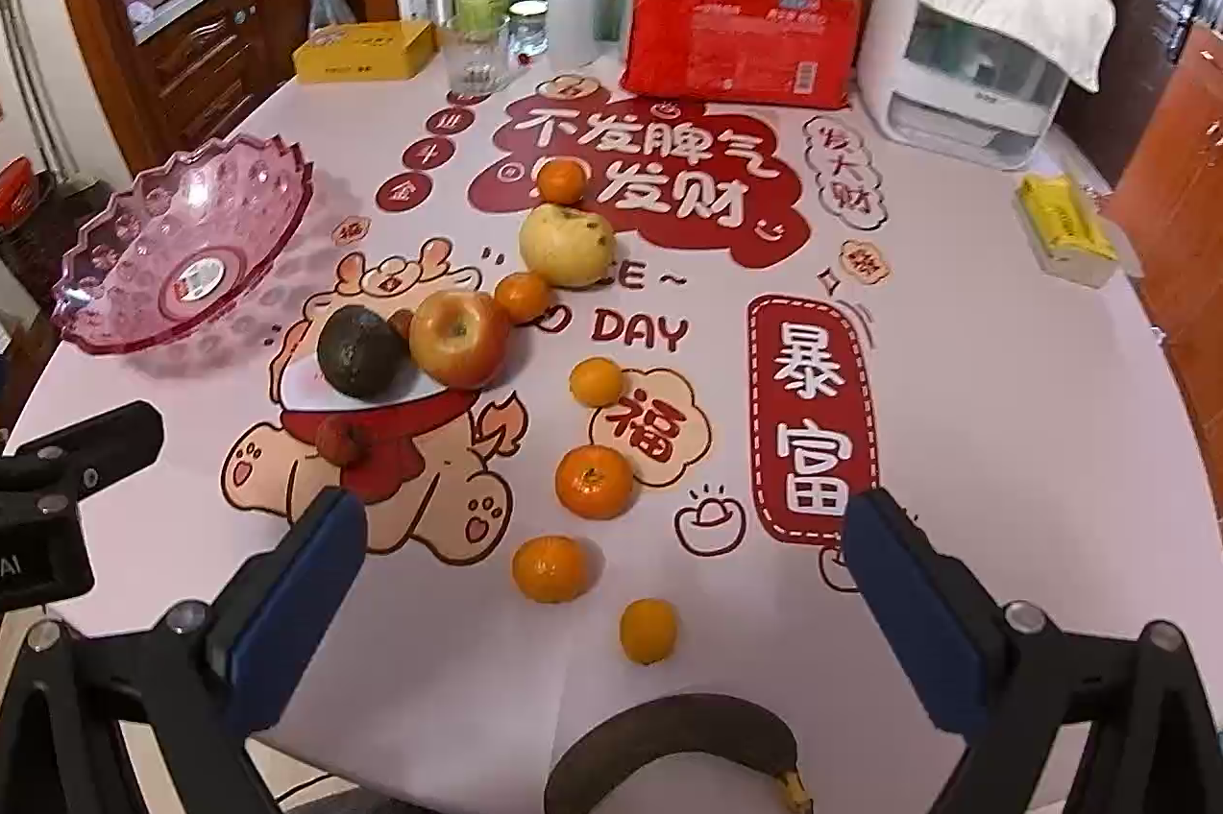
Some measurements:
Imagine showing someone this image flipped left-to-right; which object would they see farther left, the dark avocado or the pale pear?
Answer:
the pale pear
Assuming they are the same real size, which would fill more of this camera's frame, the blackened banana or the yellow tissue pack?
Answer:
the blackened banana
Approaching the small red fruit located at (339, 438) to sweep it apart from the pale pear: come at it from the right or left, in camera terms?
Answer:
right
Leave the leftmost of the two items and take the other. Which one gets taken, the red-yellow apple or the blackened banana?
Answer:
the blackened banana
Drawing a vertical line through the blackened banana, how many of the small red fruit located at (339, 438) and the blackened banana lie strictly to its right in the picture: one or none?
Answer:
none
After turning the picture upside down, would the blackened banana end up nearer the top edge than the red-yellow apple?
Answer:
yes
